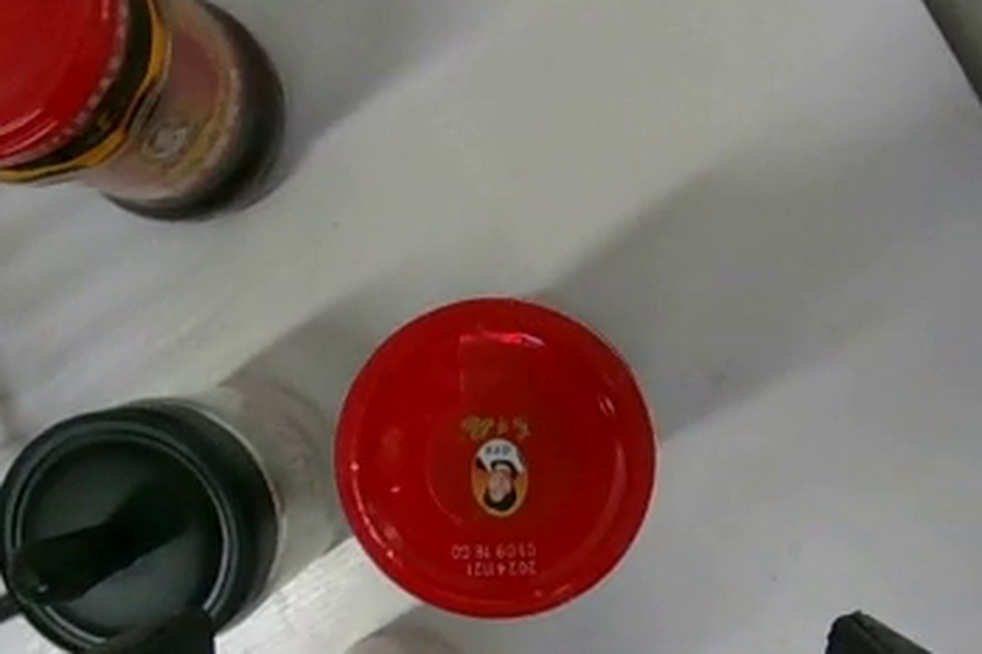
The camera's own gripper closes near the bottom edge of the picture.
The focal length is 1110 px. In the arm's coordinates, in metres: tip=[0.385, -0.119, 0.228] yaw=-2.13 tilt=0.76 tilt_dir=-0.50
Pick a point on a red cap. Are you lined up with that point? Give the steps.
Red cap: at (498, 444)
Where the gripper would land if lowered straight down: (552, 546)
Gap right in the picture ≈ -0.011 m
Gap up in the picture ≈ 0.021 m
Picture right, in the arm's axes = (cos(yaw), sin(yaw)) = (cos(-2.13), sin(-2.13)) = (-0.531, -0.848)
Picture up, in the arm's axes = (-sin(yaw), cos(yaw)) = (0.848, -0.531)
Move = gap right · picture right + gap up · picture up = -0.011 · (-0.531, -0.848) + 0.021 · (0.848, -0.531) = (0.024, -0.002) m
New position = tip + move = (0.385, -0.119) + (0.024, -0.002) = (0.409, -0.121) m
Distance to move = √(0.024² + (-0.002)²) = 0.024 m
Lined up (within 0.02 m)? 0.024 ≥ 0.02, so no
